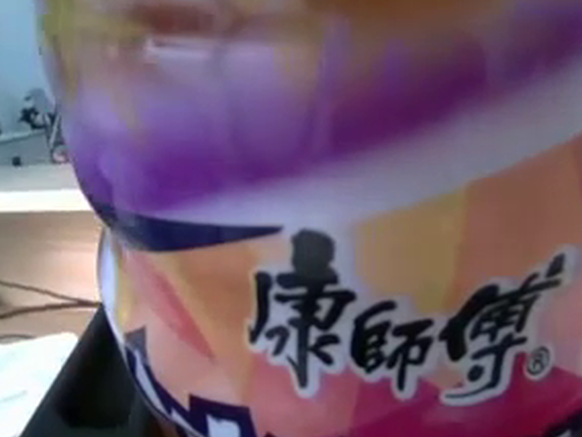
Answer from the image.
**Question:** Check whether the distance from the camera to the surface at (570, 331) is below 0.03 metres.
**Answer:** no

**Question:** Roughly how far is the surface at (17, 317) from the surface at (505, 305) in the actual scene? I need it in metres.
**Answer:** 0.828

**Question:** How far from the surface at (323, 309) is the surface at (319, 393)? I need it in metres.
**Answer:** 0.009

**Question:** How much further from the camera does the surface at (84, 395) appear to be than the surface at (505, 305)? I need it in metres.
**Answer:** 0.024

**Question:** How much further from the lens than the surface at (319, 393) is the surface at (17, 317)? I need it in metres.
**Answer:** 0.739

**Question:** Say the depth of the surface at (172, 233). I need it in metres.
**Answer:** 0.063

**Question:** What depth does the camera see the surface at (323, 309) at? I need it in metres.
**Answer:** 0.061

